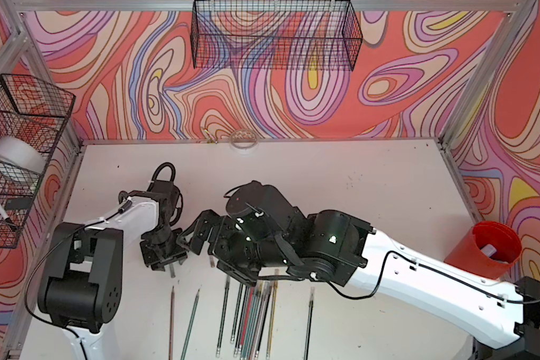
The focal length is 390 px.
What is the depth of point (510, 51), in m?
0.977
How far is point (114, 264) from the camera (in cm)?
52.2
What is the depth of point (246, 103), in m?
1.172
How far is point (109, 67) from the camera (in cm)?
106.1
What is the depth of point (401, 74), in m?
1.100
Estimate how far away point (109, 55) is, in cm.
103.7
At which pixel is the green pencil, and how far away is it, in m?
(181, 358), 0.822 m
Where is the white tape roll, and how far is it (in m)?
(18, 151), 0.752 m
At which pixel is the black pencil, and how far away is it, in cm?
(306, 358), 82.2 cm
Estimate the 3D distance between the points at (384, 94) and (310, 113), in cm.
22.1
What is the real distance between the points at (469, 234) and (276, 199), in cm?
60.8
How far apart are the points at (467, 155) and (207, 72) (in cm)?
81.3
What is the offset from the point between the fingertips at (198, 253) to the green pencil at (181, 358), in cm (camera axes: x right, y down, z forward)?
-5.7, 25.6, 16.9
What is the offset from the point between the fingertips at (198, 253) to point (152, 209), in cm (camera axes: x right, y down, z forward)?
-8.9, -7.0, 4.5
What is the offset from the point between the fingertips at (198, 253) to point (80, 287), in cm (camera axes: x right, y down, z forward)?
-14.0, 1.8, -14.1
